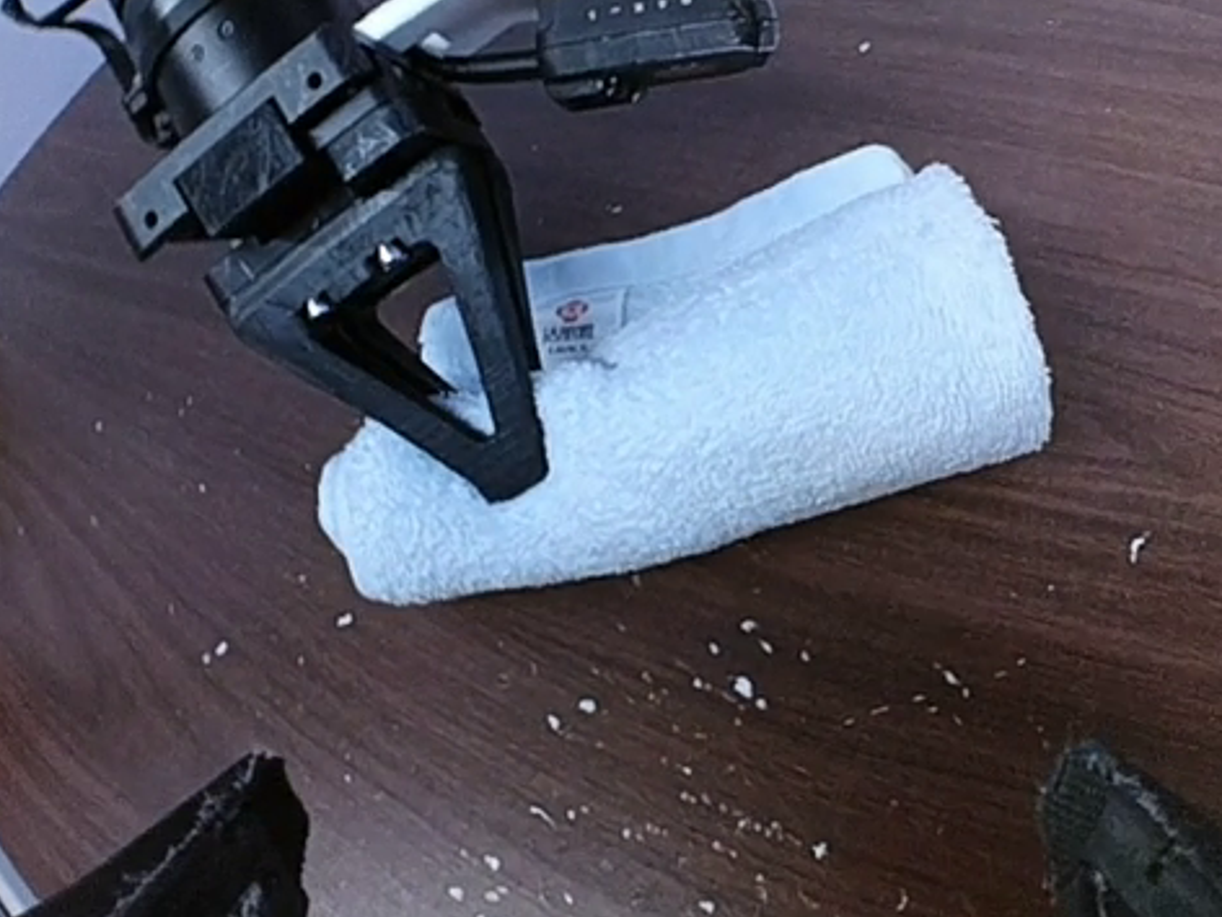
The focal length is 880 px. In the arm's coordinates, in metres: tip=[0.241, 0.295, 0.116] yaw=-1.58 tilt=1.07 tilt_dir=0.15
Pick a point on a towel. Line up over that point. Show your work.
Towel: at (809, 350)
Going straight down, the gripper lands at: (811, 853)
Offset right in the image ≈ 0.016 m
Offset up in the image ≈ 0.095 m
Image right, in the arm's axes = (cos(yaw), sin(yaw)) = (cos(-1.58), sin(-1.58)) = (-0.009, -1.000)
Image up, in the arm's axes = (-sin(yaw), cos(yaw)) = (1.000, -0.009)
Move = offset right × image right + offset up × image up = 0.016 × (-0.009, -1.000) + 0.095 × (1.000, -0.009) = (0.095, -0.017) m
New position = tip + move = (0.241, 0.295) + (0.095, -0.017) = (0.336, 0.278) m
Distance to move = √(0.095² + (-0.017)²) = 0.097 m
Lined up before moving (within 0.02 m)? 0.097 ≥ 0.02, so no
